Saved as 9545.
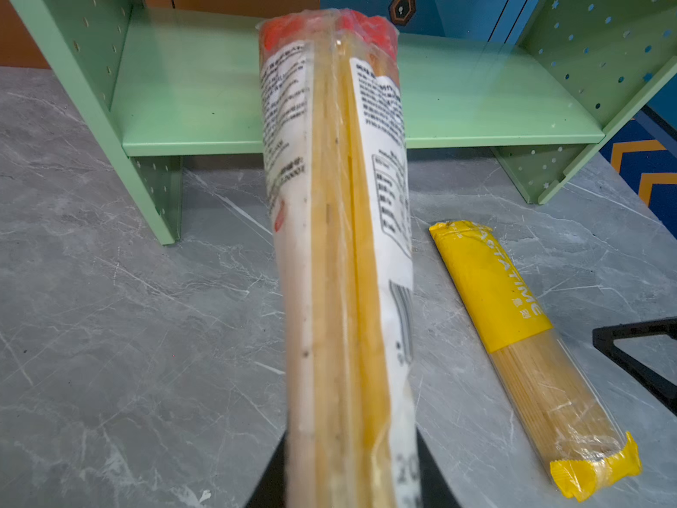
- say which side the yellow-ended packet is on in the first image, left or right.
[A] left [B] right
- [B] right
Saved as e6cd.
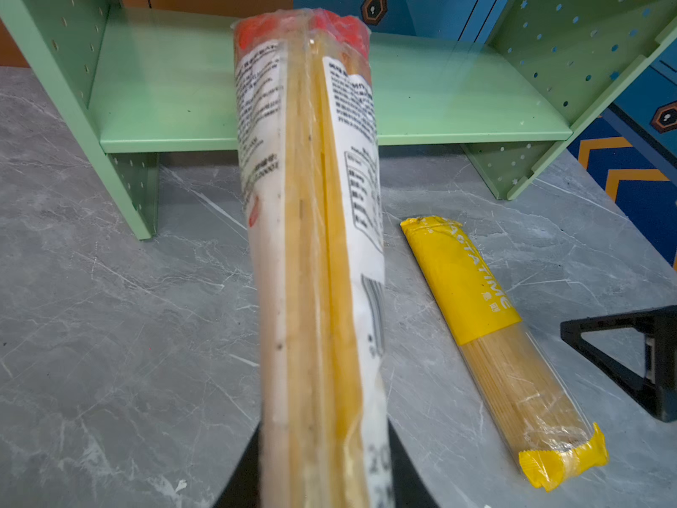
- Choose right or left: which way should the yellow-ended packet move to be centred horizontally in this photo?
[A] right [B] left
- [B] left
